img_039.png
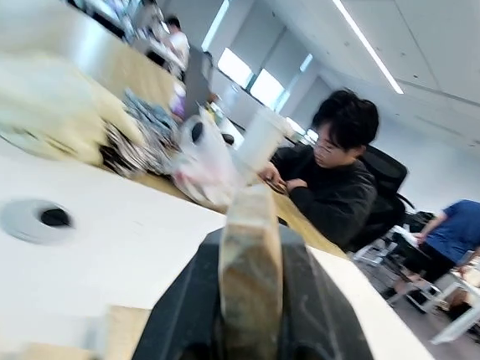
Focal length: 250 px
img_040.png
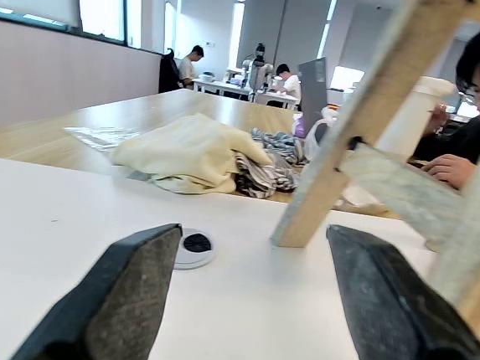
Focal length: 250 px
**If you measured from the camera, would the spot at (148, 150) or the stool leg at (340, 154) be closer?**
the stool leg at (340, 154)

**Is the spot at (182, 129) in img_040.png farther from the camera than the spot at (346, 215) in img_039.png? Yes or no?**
no

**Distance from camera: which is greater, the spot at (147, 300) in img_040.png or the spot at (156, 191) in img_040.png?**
the spot at (156, 191) in img_040.png

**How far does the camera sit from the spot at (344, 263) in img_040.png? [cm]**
around 8.0 cm

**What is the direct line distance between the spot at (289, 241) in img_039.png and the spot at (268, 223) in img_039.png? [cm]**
around 1.3 cm

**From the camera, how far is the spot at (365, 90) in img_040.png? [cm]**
around 19.0 cm

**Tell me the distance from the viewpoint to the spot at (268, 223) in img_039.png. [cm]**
around 6.2 cm

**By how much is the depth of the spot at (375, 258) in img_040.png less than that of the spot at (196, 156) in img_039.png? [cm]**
41.9 cm

